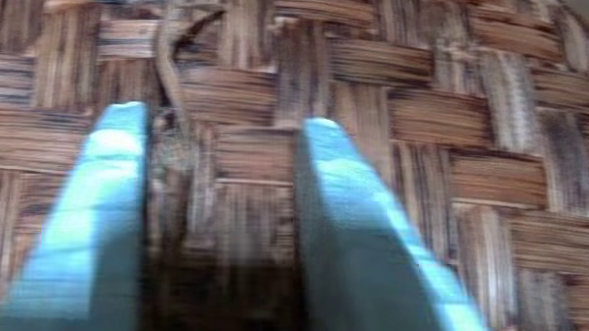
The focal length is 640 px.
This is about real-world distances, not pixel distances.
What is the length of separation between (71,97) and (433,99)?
0.258 feet

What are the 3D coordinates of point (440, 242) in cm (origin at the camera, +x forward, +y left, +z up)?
(14.0, -2.9, -1.6)

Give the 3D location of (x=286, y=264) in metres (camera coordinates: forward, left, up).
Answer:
(0.128, 0.002, -0.019)

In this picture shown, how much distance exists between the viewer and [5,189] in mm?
118

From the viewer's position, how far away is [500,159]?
15.1 cm

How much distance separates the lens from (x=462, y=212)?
144 millimetres

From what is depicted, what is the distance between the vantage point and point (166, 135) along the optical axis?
12.8 cm

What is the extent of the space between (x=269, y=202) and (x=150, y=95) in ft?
0.108

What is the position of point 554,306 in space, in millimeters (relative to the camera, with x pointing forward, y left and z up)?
(146, -53, -29)

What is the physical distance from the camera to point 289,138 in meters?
0.135

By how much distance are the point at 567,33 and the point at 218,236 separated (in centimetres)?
10.0

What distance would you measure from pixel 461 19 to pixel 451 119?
1.04 inches

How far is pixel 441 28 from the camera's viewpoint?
6.14 inches

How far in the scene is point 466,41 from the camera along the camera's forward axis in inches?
6.19

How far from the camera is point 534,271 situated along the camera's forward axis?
14.6 cm

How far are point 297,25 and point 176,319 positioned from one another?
0.226 feet

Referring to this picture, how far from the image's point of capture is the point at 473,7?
16.1 cm

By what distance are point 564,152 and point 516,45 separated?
27mm
